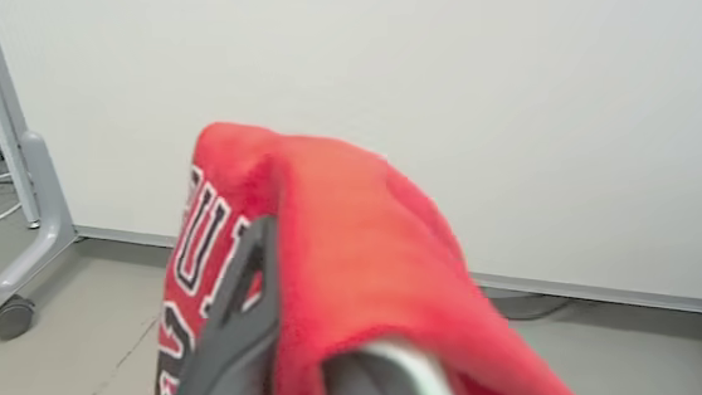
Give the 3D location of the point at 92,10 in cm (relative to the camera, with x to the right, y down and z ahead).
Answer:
(-32.9, -23.7, 75.4)

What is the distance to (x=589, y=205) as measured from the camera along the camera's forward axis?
728mm

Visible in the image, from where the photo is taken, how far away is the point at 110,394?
0.759 metres

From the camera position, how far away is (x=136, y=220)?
3.034ft

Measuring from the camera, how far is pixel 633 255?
2.451ft

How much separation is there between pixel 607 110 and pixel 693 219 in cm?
16.6

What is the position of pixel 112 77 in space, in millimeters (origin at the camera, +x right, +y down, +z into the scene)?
(-319, -161, 798)

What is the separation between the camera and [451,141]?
0.727 meters

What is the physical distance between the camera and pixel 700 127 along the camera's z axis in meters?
0.651

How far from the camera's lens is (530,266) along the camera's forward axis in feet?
2.596

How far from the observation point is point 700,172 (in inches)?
26.61

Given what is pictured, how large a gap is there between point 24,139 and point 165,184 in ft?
0.758

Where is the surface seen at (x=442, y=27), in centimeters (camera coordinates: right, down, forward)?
(9.4, -18.1, 66.0)

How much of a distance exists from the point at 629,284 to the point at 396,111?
13.98 inches

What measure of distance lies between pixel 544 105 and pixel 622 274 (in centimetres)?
24.3

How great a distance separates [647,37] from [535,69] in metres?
0.107

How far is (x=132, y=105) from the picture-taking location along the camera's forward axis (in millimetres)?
813

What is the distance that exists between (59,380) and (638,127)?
0.765 meters
